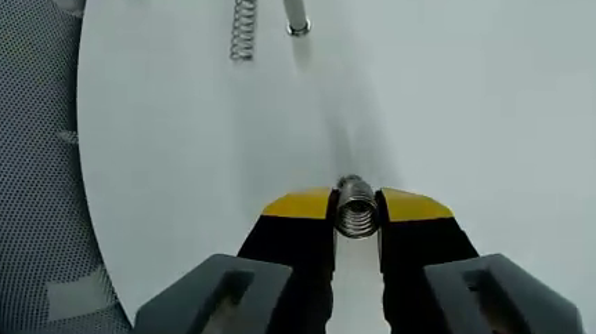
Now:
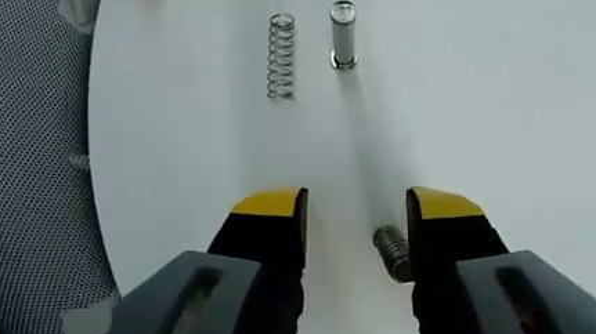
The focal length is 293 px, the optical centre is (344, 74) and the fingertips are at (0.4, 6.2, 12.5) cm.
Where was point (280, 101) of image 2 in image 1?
[241, 63]
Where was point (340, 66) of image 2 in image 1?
[295, 33]
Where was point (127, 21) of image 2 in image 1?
[115, 1]
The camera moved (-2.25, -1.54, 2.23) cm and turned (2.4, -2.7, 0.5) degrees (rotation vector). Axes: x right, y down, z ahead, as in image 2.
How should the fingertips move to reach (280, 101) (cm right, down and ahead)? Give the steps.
Same point in image 1: (241, 63)
Lens distortion: small
With the camera's turn undone = (241, 63) rotated by (-2.4, 2.7, -0.5) degrees = (256, 76)
Parallax in y = 76 - 101 = -25 px
Pixels from centre = 76 - 74 = 2 px
Depth = (focal length * move down - pixels from centre * move ahead) / parallax = (293 * (-1.54) - 2 * 2.23) / (-25) = (-451.22 - 4.46) / (-25) = -455.68 / (-25) = 18.2 cm
Right of the camera = (x - centre x) * depth / focal length = (280 - 344) * 18.2 / 293 = -4.0 cm
Down from the camera = (y - centre y) * depth / focal length = (101 - 74) * 18.2 / 293 = 1.7 cm
Offset = (right, down, depth) - fingertips = (-4.0, 1.7, 18.2) - (0.4, 6.2, 12.5) = (-4.4, -4.5, 5.7) cm
Would closing now pinch that exact spot? no
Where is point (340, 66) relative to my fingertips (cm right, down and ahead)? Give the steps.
Same point in image 1: (295, 33)
Lens distortion: small
With the camera's turn undone = (295, 33) rotated by (-2.4, 2.7, -0.5) degrees = (309, 46)
Parallax in x = 309 - 340 = -31 px
Pixels from centre = 309 - 344 = -35 px
Depth = (focal length * move right - pixels from centre * move ahead) / parallax = (293 * (-2.25) - (-35) * 2.23) / (-31) = (-659.25 - (-78.05)) / (-31) = -581.2 / (-31) = 18.7 cm
Right of the camera = (x - centre x) * depth / focal length = (340 - 344) * 18.7 / 293 = -0.3 cm
Down from the camera = (y - centre y) * depth / focal length = (66 - 74) * 18.7 / 293 = -0.5 cm
Offset = (right, down, depth) - fingertips = (-0.3, -0.5, 18.7) - (0.4, 6.2, 12.5) = (-0.7, -6.7, 6.2) cm
Would closing now pinch that exact spot? no
